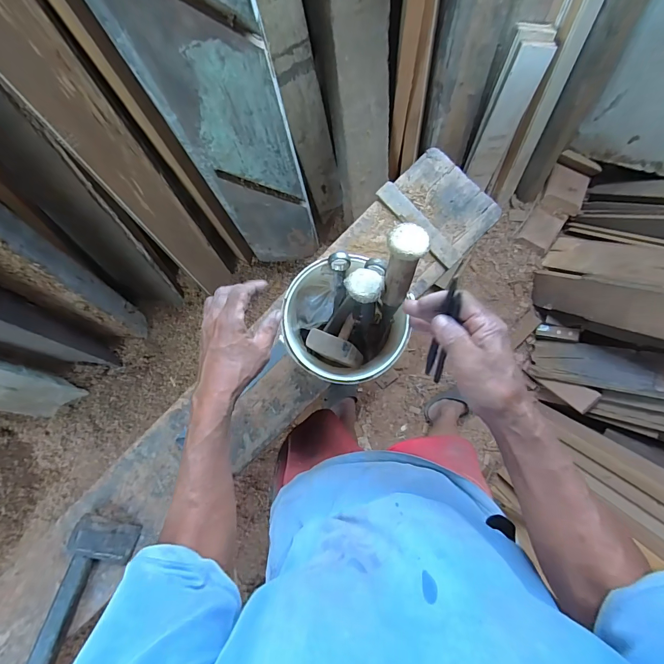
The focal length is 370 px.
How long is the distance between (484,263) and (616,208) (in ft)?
1.225

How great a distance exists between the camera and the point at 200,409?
1.322ft

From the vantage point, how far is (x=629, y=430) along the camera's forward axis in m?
1.070

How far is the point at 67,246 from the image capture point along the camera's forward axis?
0.807 m

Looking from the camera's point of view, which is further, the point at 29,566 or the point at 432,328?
the point at 29,566

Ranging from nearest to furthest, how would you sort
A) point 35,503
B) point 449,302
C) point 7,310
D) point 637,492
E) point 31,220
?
point 449,302 → point 31,220 → point 7,310 → point 637,492 → point 35,503

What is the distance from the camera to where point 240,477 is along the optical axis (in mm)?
1291

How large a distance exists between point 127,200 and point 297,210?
14.77 inches

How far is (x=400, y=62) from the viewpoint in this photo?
745 millimetres

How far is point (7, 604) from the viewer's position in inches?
26.91

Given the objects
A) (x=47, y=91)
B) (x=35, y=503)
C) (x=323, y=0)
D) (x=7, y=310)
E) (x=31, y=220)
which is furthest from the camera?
(x=35, y=503)

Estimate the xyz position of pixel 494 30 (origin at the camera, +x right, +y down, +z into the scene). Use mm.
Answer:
(328, -607, 745)

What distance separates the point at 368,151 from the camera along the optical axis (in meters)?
0.878

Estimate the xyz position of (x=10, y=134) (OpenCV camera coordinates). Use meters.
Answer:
(-0.522, -0.321, 0.601)

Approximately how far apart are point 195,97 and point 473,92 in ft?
2.036

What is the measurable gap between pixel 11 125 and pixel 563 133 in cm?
119.8

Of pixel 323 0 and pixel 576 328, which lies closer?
pixel 323 0

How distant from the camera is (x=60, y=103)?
1.826 feet

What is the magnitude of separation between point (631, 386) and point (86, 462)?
60.56 inches

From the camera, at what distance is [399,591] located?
286mm

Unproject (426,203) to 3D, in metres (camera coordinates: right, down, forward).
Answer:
(0.173, -0.236, 0.679)

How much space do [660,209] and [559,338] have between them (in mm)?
417

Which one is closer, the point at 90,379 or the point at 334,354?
the point at 334,354
